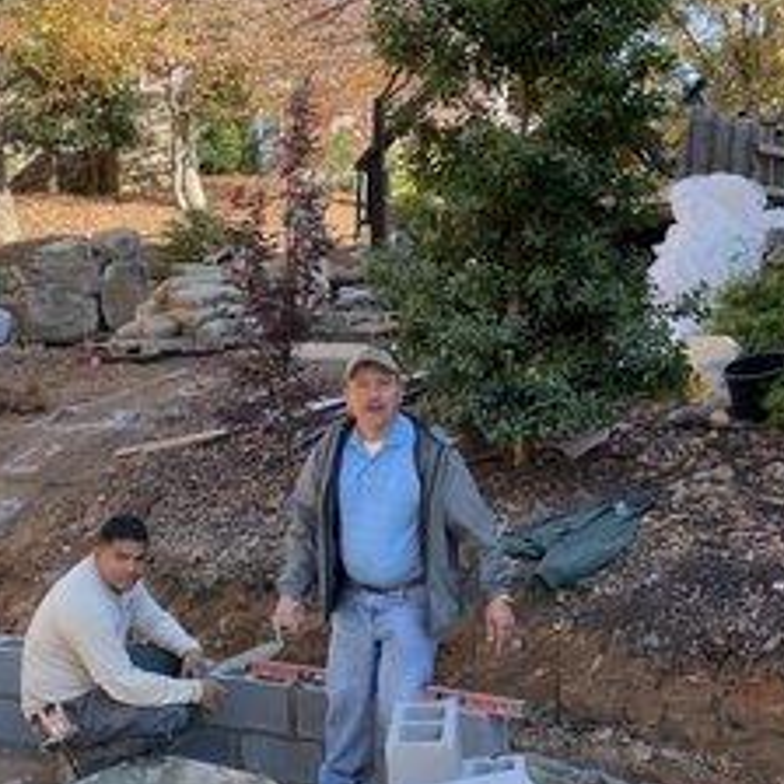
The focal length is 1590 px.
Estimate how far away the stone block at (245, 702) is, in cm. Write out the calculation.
Endpoints: (208, 718), (294, 730)
True span ≈ 36.3 cm
Apparent span = √((294 − 208)² + (730 − 718)²) = 87 px
Depth = focal length × true span / apparent span = 1590 × 36.3 / 87 = 663.4 cm
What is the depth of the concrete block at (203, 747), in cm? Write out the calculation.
Endpoints: (174, 745), (242, 760)
True span ≈ 29.6 cm
Apparent span = √((242 − 174)² + (760 − 745)²) = 70 px
Depth = focal length × true span / apparent span = 1590 × 29.6 / 70 = 672.3 cm
